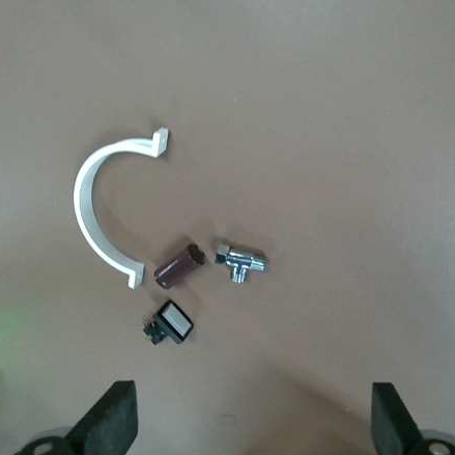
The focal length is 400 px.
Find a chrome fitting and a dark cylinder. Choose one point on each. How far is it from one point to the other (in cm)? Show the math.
Chrome fitting: pixel (245, 261), depth: about 47.1 cm
Dark cylinder: pixel (191, 258), depth: about 47.2 cm
Offset across the image: about 6.4 cm
Depth offset = 47.2 - 47.1 = 0.1 cm
Distance = sqrt(offset across the image^2 + depth offset^2) = sqrt(6.4^2 + 0.1^2) = 6.4 cm
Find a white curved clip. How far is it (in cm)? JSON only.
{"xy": [152, 147], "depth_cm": 42.7}
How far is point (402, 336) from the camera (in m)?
0.499
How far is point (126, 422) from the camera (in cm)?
14.3
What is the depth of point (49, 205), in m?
0.500
